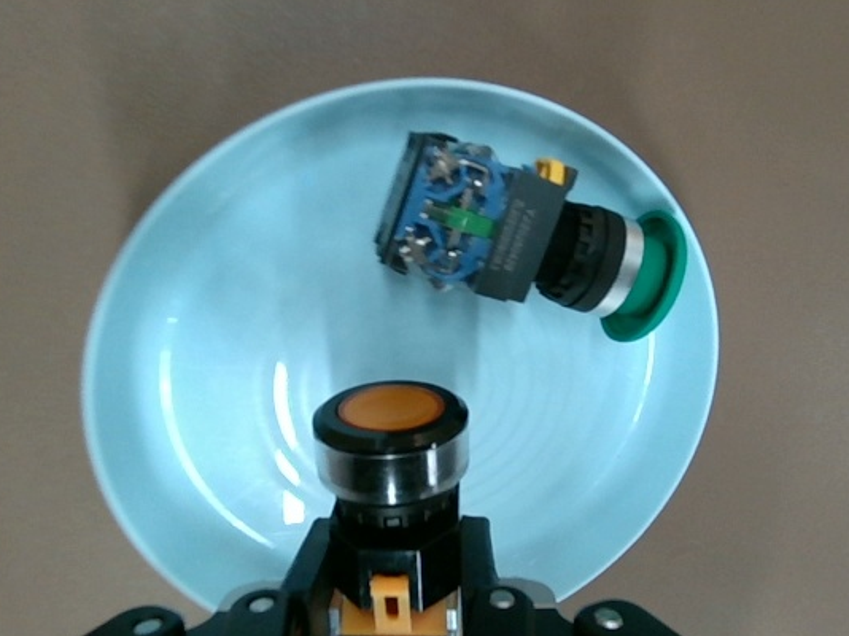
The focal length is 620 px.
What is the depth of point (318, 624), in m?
0.133
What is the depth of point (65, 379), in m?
0.178
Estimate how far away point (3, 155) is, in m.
0.154
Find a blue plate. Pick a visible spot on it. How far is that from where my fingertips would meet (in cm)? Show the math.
Where the fingertips would meet: at (400, 553), depth ≈ 16.4 cm
Blue plate: at (248, 304), depth ≈ 17.7 cm
Ahead = object depth - fingertip depth = 17.7 - 16.4 = 1.3 cm
Right of the fingertips ≈ -4.4 cm
Down from the fingertips ≈ -6.7 cm
Total distance = √(ahead² + right² + down²) = √(1.3² + (-4.4)² + (-6.7)²) = 8.1 cm
